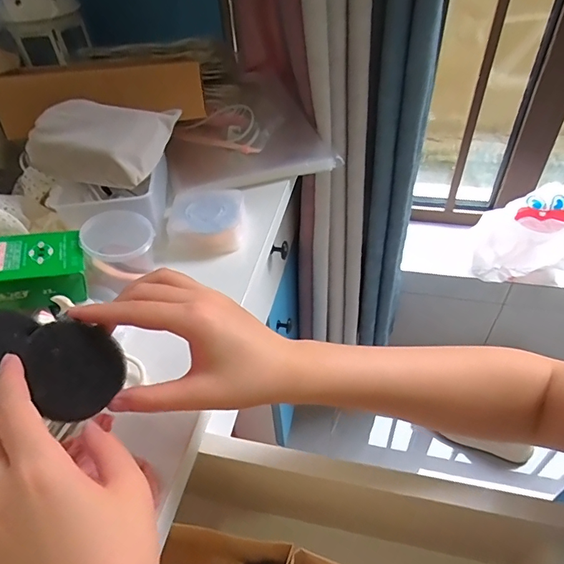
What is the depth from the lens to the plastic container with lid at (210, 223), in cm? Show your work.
Opposite edges: (167, 223), (242, 223)
Actual size across the view ≈ 8.3 cm
Size in the image = 242 - 167 = 75 px
Focal length ≈ 430 px
Distance = focal length * actual size / size in the image = 430 * 8.3 / 75 = 47.6 cm
